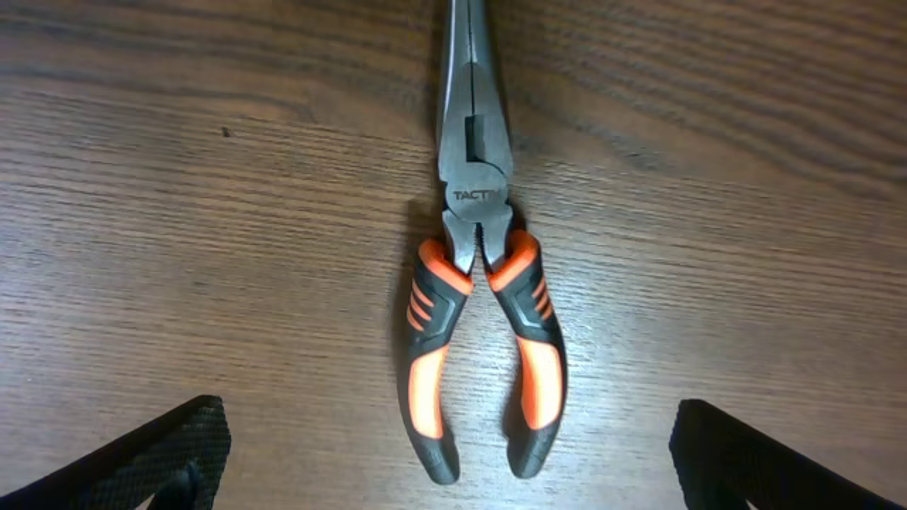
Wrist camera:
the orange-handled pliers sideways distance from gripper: 0.2 inches right.
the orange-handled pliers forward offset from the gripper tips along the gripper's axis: 1.7 inches.
